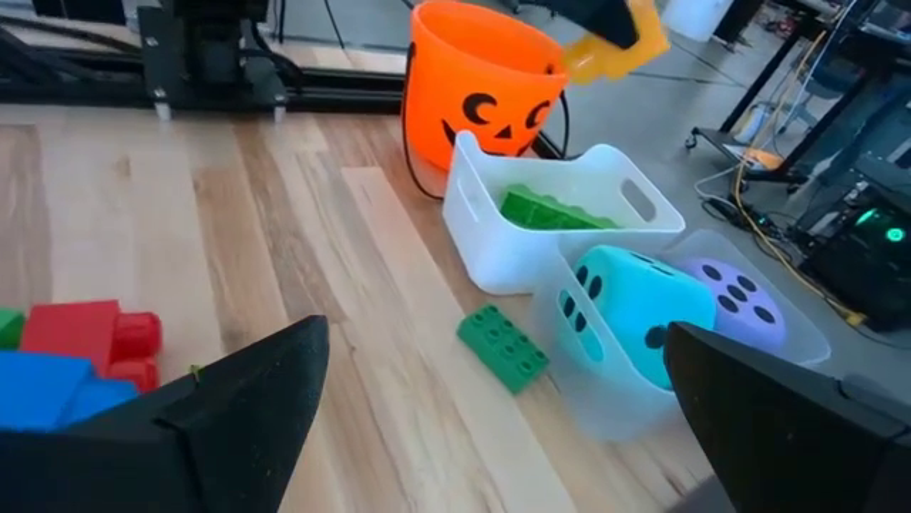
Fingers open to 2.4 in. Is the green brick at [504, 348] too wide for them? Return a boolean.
False
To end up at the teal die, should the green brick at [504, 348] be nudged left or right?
Right
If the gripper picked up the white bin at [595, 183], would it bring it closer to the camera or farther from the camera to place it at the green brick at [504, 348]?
Closer
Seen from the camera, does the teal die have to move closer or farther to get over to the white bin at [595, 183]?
Farther
